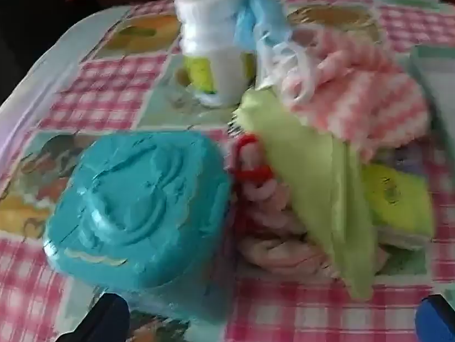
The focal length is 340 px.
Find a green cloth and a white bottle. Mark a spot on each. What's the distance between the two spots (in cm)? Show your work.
Green cloth: at (319, 167), depth ≈ 17.4 cm
White bottle: at (217, 65), depth ≈ 25.0 cm
Difference in the image plane ≈ 11.1 cm
Depth difference = 25.0 - 17.4 = 7.6 cm
Distance = √(difference in the image plane² + depth difference²) = √(11.1² + 7.6²) = 13.5 cm
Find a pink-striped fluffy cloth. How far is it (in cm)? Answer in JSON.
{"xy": [365, 100], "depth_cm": 18.6}
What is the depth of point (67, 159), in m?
0.27
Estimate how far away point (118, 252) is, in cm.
11.9
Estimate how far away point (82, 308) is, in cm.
19.3
